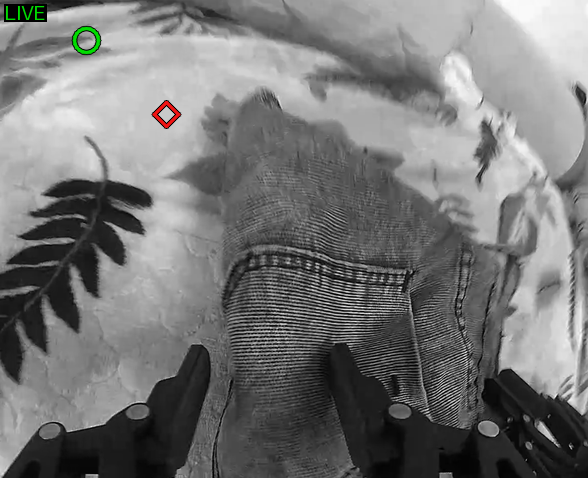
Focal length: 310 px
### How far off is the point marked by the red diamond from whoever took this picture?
The point marked by the red diamond has a depth from the camera of 17.8cm.

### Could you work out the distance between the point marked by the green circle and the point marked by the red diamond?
As the crow flies, the point marked by the green circle to the point marked by the red diamond is 11.6cm.

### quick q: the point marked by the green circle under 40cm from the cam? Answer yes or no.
Yes

